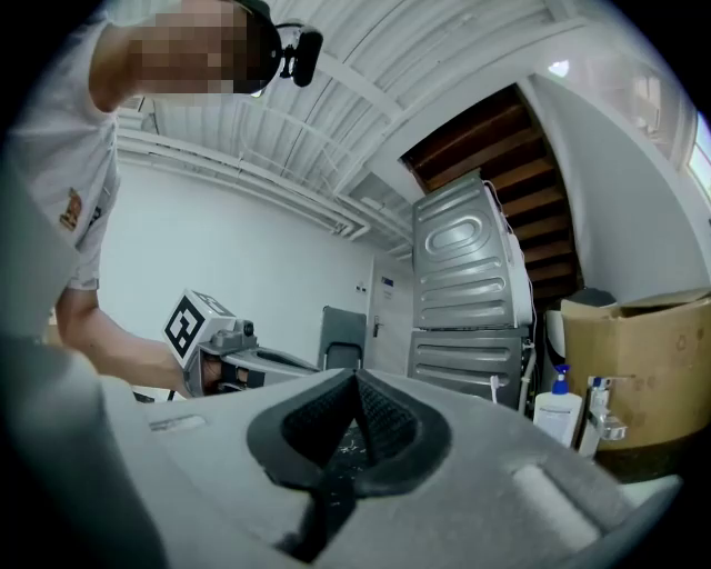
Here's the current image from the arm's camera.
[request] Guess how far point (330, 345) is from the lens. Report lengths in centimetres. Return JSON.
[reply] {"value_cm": 186.9}
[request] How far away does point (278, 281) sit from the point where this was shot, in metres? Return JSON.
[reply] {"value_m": 1.864}
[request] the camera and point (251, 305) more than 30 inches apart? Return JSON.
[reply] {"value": true}
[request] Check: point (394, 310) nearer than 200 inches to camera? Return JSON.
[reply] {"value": true}
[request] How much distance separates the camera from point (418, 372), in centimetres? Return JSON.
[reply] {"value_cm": 74.0}
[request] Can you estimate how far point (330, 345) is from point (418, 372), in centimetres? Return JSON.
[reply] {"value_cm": 131.3}
